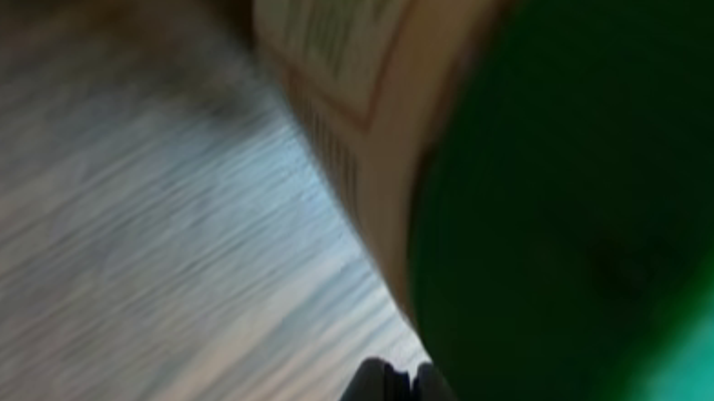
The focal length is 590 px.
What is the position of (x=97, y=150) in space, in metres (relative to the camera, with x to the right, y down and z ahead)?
(-0.043, -0.008, 0.101)

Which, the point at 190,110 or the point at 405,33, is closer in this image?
the point at 405,33

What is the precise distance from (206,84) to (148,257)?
38 millimetres

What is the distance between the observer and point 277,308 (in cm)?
13.9

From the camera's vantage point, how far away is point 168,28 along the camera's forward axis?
93 millimetres

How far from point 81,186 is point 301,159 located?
0.127 feet

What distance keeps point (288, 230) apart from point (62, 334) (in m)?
0.048

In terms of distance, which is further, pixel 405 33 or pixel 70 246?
pixel 70 246

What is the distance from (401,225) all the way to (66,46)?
60 millimetres

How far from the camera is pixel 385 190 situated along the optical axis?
66mm

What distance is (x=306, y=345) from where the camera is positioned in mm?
150

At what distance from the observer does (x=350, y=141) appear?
7.1 centimetres

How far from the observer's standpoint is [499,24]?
0.054 meters

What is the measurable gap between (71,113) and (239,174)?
30 millimetres

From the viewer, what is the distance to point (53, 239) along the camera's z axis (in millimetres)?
109

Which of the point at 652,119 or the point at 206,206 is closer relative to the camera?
the point at 652,119

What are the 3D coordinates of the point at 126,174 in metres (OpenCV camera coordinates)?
(-0.040, -0.005, 0.106)

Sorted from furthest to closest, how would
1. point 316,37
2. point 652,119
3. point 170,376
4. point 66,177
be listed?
1. point 170,376
2. point 66,177
3. point 316,37
4. point 652,119

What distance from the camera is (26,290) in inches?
4.46

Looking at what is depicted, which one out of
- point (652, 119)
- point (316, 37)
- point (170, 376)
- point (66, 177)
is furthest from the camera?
point (170, 376)

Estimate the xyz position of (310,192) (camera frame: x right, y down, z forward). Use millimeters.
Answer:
(-9, -2, 122)

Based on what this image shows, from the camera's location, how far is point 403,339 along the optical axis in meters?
0.164
